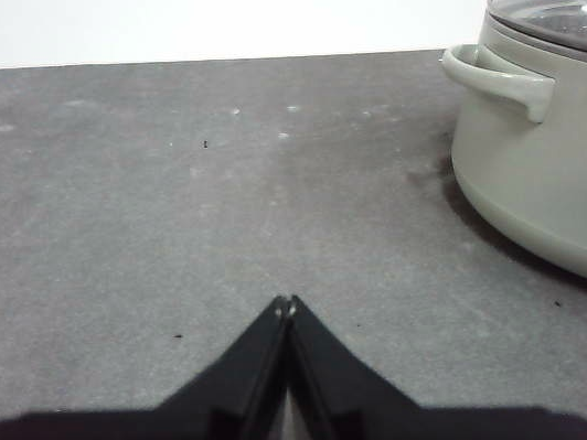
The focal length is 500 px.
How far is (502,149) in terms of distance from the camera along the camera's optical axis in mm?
305

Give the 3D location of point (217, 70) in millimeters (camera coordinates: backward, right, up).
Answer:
(-675, -102, 204)

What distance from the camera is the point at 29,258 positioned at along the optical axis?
1.105 feet

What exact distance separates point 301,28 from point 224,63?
0.398ft

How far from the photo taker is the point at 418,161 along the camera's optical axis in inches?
17.45

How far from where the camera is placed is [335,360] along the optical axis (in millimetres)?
94

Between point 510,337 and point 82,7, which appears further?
point 82,7

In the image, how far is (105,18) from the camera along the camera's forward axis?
26.67 inches

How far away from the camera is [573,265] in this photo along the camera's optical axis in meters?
0.29

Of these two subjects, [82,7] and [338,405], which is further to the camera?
[82,7]

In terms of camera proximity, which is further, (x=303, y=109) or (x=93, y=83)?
(x=93, y=83)

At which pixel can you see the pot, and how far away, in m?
(548, 133), 0.275 m

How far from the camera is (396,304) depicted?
0.976ft

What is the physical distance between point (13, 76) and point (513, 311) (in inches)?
26.34

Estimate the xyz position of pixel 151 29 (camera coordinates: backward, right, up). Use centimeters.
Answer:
(-69.1, -19.7, 26.5)

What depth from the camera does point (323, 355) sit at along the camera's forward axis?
0.10m

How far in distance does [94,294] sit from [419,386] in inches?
7.71

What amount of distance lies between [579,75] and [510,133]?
0.05 metres
